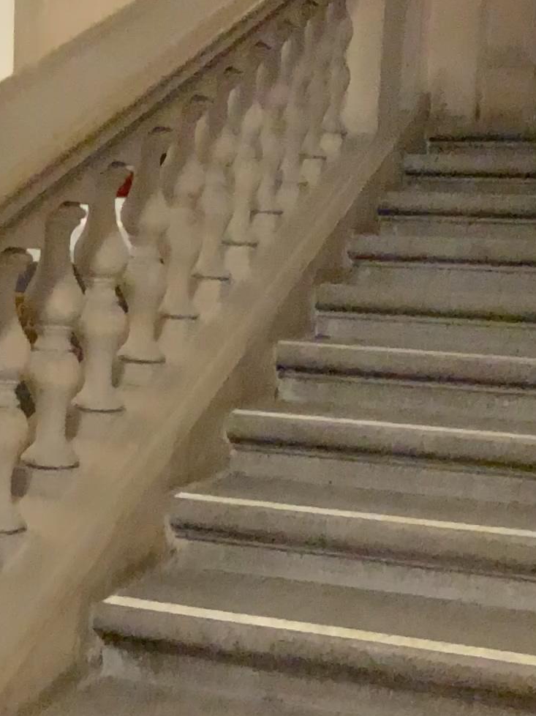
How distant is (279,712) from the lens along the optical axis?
213 centimetres

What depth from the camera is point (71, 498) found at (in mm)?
2403

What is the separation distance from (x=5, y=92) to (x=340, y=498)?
43.8 inches

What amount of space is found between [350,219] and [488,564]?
5.87 feet

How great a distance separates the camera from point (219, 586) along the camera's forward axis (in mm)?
2441

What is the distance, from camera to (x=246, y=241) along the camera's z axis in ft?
10.9

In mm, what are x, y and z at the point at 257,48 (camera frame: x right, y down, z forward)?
(-25, -833, 3245)

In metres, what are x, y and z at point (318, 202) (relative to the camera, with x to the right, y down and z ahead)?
(0.16, -0.49, 3.75)

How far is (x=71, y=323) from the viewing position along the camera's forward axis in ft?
8.17

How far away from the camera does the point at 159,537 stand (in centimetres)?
257

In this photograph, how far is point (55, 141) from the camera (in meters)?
2.17

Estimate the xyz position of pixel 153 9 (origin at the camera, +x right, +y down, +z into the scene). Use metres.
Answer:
(-0.28, -0.85, 2.96)

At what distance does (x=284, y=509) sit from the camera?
101 inches

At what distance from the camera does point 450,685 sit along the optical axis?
2.09m
